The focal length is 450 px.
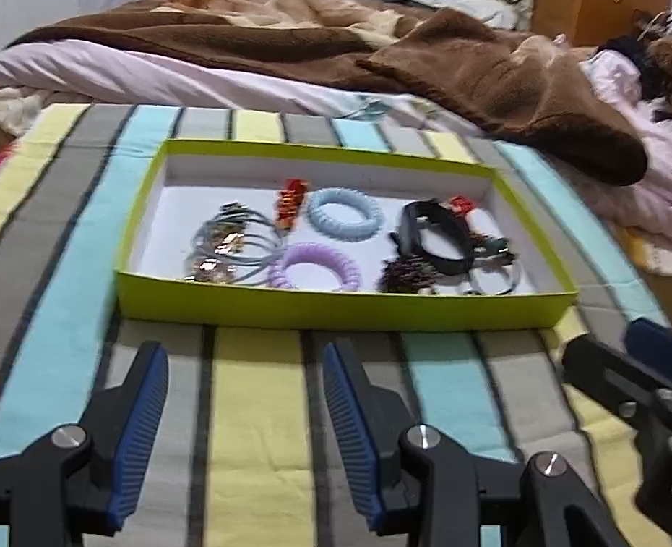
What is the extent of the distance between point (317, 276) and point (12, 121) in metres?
0.57

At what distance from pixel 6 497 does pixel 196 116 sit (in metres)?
0.41

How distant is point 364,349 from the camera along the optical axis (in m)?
0.24

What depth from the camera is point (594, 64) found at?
965 mm

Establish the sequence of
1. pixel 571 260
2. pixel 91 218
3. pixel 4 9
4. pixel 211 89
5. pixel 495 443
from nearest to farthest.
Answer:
pixel 495 443
pixel 91 218
pixel 571 260
pixel 211 89
pixel 4 9

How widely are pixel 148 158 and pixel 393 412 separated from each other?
0.32 metres

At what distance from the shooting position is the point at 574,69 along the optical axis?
0.63 meters

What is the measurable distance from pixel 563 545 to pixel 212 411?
6.59 inches

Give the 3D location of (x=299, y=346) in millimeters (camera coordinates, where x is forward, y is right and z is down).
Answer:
(232, -19, 38)

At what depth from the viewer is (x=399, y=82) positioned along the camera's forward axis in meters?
0.67

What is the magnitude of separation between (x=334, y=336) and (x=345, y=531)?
107 millimetres

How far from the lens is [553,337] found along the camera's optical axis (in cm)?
27.4

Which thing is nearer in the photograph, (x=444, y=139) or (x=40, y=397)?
(x=40, y=397)

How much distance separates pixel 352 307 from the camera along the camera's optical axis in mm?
230

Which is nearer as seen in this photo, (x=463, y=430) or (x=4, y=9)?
(x=463, y=430)

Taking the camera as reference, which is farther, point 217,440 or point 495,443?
point 495,443

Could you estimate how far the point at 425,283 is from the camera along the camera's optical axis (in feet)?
0.88

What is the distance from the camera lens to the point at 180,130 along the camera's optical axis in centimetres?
37.4

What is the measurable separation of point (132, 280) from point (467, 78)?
2.272 feet

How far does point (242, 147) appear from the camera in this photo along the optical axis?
32.0cm

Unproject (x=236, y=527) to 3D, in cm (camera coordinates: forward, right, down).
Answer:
(15.5, -3.4, 10.3)

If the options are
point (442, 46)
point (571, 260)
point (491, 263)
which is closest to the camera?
point (491, 263)

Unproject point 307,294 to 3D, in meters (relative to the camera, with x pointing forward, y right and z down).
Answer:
(0.218, -0.014, 0.010)
